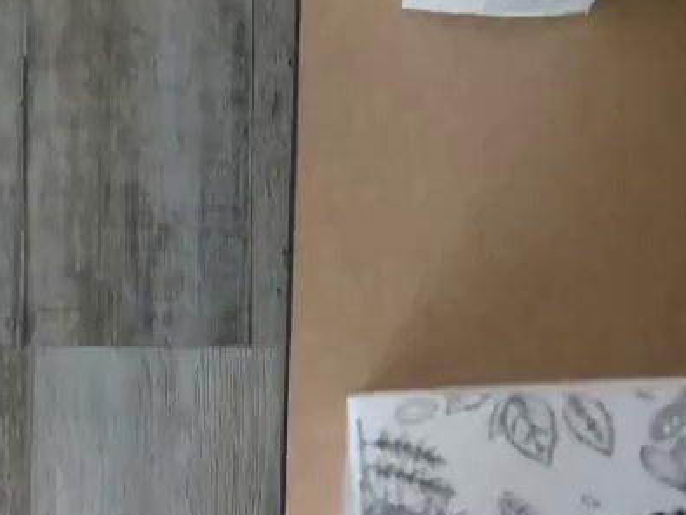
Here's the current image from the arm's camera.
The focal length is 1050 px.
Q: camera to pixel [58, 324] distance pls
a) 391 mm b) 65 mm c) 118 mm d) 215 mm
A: a) 391 mm
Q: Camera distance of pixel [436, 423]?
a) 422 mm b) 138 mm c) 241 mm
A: b) 138 mm
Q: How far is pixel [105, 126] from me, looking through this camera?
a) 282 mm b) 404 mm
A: b) 404 mm
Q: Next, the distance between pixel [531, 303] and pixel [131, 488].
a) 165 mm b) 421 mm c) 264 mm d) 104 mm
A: a) 165 mm
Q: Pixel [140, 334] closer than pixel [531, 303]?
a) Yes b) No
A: b) No
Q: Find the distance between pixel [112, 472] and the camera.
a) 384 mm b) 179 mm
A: a) 384 mm
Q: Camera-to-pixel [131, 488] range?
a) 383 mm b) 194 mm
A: a) 383 mm
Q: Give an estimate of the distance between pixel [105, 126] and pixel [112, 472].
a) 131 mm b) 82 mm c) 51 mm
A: a) 131 mm
